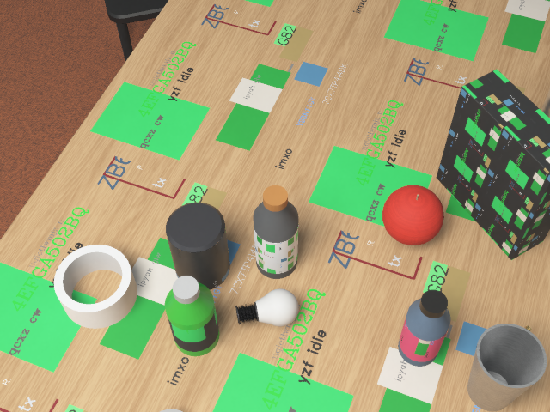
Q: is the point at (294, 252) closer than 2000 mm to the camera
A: yes
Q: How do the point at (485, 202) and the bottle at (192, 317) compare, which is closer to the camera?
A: the bottle at (192, 317)
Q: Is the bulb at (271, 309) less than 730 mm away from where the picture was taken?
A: no
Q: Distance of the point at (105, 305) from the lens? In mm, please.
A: approximately 955 mm
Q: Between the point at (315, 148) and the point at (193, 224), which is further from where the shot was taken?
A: the point at (315, 148)
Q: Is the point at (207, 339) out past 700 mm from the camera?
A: yes
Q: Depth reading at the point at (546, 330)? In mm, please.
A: approximately 980 mm
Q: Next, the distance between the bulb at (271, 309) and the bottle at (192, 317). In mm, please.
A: approximately 115 mm
